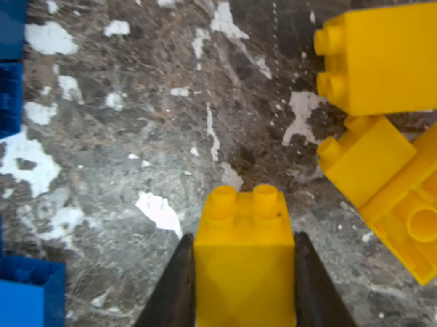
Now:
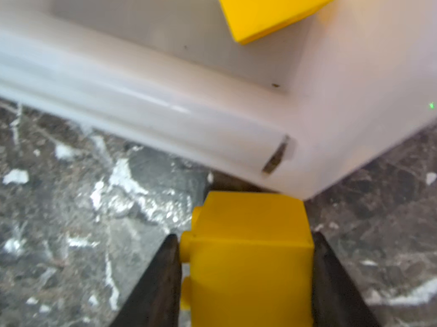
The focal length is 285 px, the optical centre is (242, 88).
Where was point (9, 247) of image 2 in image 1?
[110, 101]
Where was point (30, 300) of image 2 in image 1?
[131, 155]
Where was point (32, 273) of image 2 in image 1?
[133, 127]
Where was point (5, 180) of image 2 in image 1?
[106, 32]
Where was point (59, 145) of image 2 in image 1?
out of view
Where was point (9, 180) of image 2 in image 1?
[111, 32]
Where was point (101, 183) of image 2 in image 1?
[202, 29]
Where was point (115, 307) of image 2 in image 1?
[216, 158]
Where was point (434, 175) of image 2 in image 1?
out of view
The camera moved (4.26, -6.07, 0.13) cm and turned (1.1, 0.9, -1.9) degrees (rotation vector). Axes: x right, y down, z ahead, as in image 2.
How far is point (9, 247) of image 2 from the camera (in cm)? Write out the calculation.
In image 1: (110, 101)
Lens distortion: small, but non-square pixels can throw off triangulation
Depth ~ 12.8 cm
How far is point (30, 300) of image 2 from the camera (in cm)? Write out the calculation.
In image 1: (131, 155)
Lens distortion: small, but non-square pixels can throw off triangulation
Depth ~ 13.0 cm
